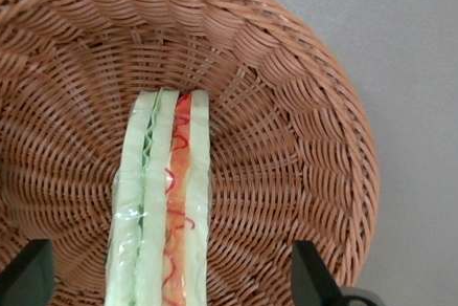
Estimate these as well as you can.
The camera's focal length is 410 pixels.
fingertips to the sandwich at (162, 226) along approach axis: 4.3 centimetres.
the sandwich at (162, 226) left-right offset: 1.0 centimetres to the left.
